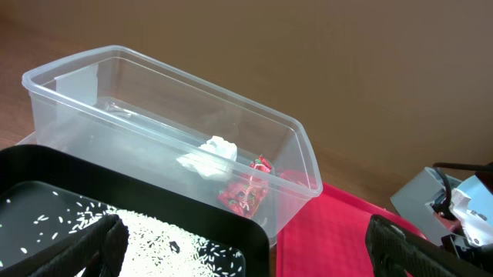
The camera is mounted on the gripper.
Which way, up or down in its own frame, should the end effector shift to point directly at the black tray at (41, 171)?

down

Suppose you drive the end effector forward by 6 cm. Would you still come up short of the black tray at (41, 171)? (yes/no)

yes

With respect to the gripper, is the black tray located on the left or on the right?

left

